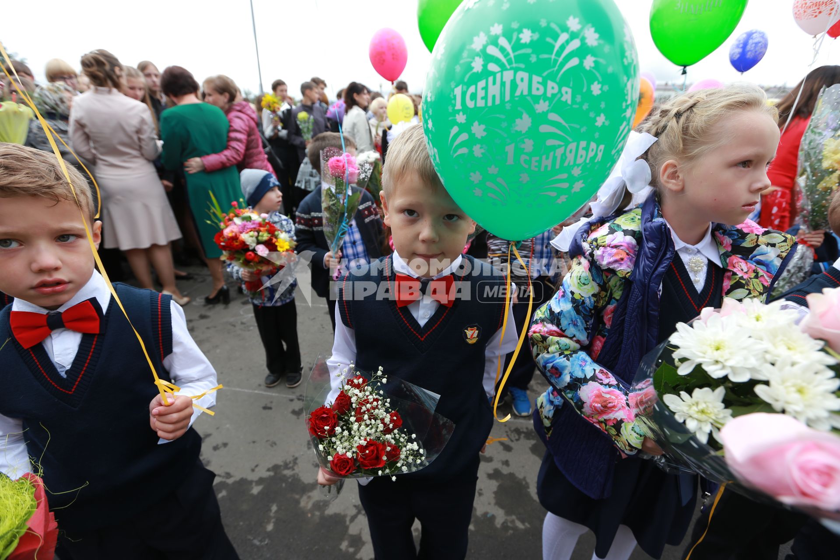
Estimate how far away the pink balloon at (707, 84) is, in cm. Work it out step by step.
Edge pixels: (689, 88), (723, 84)
Actual size ≈ 26.9 cm
Size in pixels = √((723 − 689)² + (88 − 84)²) = 34 px
Focal length ≈ 380 px
Distance from the camera = focal length × actual size / size in pixels = 380 × 26.9 / 34 = 300.6 cm
